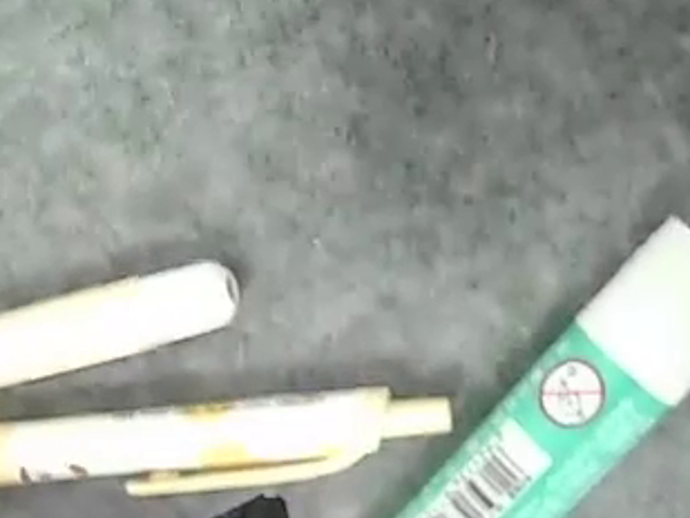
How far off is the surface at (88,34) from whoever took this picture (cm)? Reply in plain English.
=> The surface at (88,34) has a depth from the camera of 17.5 cm.
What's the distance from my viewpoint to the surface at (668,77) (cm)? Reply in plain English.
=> The surface at (668,77) sits 16.1 cm from the camera.
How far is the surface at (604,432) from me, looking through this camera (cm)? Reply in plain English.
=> The surface at (604,432) is at a depth of 14.8 cm.
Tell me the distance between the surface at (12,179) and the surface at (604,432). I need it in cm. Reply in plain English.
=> The vector from the surface at (12,179) to the surface at (604,432) has a length of 10.9 cm.
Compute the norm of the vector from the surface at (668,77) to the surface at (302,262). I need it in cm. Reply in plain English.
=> The segment joining the surface at (668,77) and the surface at (302,262) has a length of 6.6 cm.
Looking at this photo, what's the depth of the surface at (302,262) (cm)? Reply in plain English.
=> From the lens, the surface at (302,262) is about 17.3 cm away.
